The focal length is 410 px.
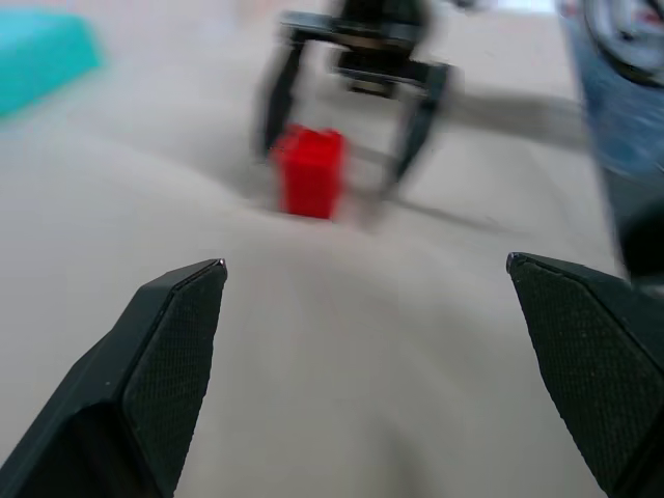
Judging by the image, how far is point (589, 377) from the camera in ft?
0.228

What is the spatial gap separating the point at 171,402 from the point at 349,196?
0.576 ft

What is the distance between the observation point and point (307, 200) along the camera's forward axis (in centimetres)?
21.4

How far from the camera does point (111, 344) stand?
0.209ft

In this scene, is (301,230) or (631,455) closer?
(631,455)

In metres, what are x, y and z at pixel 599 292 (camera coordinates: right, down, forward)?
(0.047, 0.007, 0.071)

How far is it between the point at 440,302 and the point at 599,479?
109mm

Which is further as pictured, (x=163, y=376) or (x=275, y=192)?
(x=275, y=192)

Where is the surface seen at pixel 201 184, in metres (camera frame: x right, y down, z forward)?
(-0.076, -0.039, 0.239)

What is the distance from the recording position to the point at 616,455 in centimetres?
6.3

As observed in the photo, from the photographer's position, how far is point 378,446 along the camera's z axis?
0.133 meters

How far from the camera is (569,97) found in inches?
13.18

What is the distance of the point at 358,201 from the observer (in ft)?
0.747

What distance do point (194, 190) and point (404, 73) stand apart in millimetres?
134

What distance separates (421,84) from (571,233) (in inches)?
4.37

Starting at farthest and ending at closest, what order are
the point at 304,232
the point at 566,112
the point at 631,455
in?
the point at 566,112
the point at 304,232
the point at 631,455

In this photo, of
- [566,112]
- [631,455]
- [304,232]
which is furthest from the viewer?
[566,112]

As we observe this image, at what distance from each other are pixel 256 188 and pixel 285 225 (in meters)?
0.037

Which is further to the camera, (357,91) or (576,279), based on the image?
(357,91)

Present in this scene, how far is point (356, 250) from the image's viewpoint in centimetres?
20.1

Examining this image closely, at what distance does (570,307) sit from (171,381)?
73mm

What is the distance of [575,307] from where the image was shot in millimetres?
75

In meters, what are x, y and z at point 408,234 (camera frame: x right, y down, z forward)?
(0.039, -0.008, 0.209)
